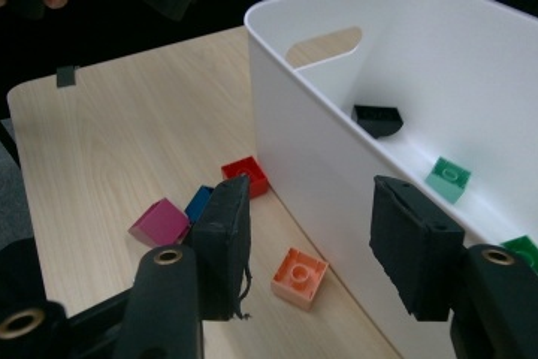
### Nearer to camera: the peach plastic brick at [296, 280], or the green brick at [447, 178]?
Of the peach plastic brick at [296, 280] and the green brick at [447, 178], nearest the camera position is the peach plastic brick.

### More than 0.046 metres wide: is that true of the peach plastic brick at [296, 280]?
No.

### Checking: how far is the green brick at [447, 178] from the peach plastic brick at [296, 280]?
The vector from the green brick at [447, 178] to the peach plastic brick at [296, 280] has a length of 0.166 metres.

